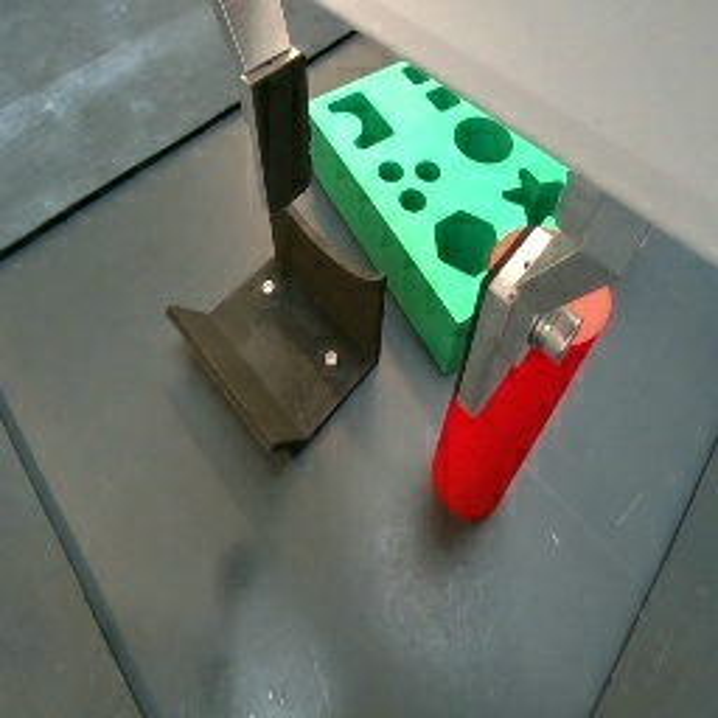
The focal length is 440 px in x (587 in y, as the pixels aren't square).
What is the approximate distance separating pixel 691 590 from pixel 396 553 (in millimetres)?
170

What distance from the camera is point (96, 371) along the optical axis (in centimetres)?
33.6

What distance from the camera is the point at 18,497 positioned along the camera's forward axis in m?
0.27

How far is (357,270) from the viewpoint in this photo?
299 millimetres

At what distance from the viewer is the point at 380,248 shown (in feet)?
1.19

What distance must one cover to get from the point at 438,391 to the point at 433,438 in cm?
3.1

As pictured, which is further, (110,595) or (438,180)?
(438,180)

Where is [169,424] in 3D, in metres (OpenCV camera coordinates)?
(-0.132, 0.036, 0.318)

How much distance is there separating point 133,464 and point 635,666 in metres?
0.33

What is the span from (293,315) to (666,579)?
284 mm

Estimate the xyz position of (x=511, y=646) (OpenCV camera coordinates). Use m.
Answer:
(0.095, 0.128, 0.257)

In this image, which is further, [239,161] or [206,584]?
[239,161]

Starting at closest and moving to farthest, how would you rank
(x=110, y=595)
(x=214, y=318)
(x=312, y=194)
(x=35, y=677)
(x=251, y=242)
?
(x=35, y=677), (x=110, y=595), (x=214, y=318), (x=251, y=242), (x=312, y=194)

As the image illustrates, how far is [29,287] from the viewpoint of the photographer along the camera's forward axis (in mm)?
372

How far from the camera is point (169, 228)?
40.4 centimetres

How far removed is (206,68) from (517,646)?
1.596 feet

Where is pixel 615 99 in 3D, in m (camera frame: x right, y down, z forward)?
(0.038, -0.028, 0.062)

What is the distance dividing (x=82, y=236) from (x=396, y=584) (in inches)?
14.05

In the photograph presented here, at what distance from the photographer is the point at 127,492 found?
0.968ft

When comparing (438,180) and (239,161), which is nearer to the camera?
(438,180)

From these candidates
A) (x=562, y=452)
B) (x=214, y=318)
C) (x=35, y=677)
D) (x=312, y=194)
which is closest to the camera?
(x=35, y=677)

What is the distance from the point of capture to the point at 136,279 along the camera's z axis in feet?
1.24

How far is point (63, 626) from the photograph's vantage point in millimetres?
240
